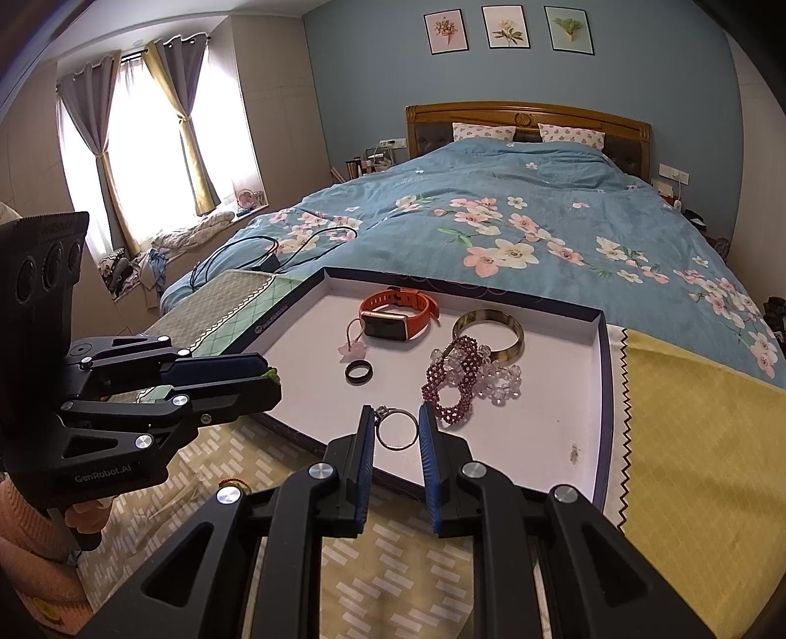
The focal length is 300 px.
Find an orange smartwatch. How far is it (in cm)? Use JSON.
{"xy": [397, 327], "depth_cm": 25.5}
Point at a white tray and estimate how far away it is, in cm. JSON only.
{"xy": [547, 438], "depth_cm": 17.3}
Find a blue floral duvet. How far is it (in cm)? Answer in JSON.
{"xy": [549, 220], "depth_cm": 68.8}
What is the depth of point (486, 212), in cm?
66.5
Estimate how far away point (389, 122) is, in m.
2.055
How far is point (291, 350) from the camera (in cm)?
27.9
